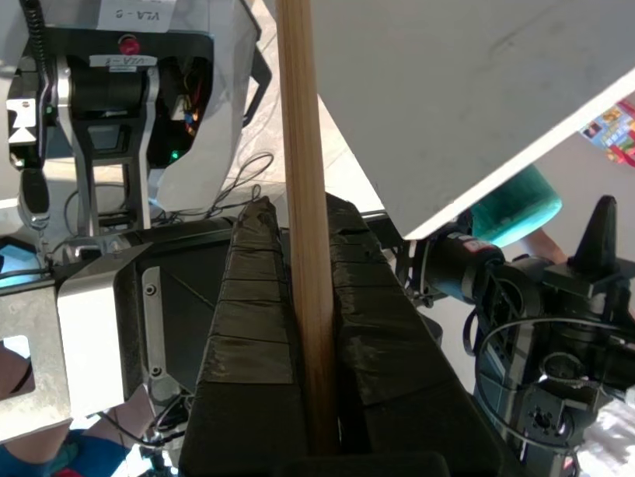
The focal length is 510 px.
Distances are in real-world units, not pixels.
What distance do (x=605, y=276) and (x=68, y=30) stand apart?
27.95 inches

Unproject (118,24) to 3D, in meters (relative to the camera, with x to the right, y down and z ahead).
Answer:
(-0.276, -0.295, 0.668)

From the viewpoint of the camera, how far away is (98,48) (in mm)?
683

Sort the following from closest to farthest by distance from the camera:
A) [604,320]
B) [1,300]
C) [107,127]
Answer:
[1,300] < [604,320] < [107,127]

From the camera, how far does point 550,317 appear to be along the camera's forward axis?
1.891 ft

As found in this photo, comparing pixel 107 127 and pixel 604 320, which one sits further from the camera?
pixel 107 127

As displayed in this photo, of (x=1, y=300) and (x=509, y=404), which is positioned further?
(x=509, y=404)

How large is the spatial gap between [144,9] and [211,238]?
363mm

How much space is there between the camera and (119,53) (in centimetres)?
70.2

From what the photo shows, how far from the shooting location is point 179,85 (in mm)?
851

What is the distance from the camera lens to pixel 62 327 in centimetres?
42.6

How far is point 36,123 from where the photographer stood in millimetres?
759

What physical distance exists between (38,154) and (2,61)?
0.780 feet

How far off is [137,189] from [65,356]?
1.544ft

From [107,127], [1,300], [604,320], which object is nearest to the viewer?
[1,300]

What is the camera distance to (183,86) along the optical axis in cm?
85.5

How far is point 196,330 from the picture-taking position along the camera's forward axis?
1.631ft

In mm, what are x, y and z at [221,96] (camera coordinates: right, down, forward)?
(-168, -244, 853)

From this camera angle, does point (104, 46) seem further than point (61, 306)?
Yes

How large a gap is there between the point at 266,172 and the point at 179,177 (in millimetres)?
580

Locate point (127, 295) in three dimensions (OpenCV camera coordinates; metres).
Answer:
(-0.182, 0.054, 0.462)

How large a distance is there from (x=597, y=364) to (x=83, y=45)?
740mm

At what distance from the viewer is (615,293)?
56.0 cm
